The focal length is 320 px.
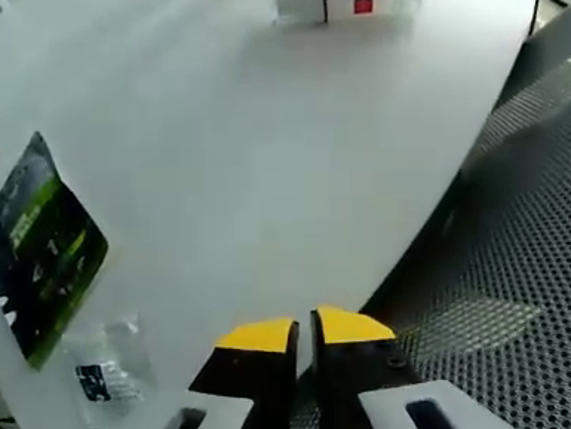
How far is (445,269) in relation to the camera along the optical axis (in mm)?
140

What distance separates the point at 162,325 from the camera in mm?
145

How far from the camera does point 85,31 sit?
0.27 metres

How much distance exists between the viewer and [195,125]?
18.6 cm

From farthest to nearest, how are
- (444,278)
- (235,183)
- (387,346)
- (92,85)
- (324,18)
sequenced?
(92,85) → (324,18) → (235,183) → (444,278) → (387,346)

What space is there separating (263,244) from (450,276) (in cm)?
9.4

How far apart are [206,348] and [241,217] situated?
0.225 feet

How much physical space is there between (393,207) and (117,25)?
32.4cm

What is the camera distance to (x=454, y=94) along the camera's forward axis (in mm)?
170

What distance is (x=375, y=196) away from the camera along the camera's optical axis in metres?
0.15

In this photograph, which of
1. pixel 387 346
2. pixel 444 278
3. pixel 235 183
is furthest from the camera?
pixel 235 183

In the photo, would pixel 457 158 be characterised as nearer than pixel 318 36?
Yes

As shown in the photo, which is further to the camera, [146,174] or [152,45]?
[152,45]

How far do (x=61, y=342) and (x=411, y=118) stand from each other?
0.25m

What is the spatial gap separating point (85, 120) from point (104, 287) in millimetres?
137

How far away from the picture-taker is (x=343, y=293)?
0.14 metres

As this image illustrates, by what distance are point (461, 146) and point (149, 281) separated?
0.618 feet

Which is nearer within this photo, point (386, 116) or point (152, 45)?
point (386, 116)

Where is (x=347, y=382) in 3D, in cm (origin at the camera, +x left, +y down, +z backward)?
(-1.5, 4.4, -7.2)

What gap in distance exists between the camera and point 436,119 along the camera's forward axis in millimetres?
165

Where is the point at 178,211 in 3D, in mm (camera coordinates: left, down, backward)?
(59, 0, -166)

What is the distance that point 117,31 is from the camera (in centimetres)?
25.2

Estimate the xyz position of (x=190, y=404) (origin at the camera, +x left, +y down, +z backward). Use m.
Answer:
(0.023, 0.045, -0.062)
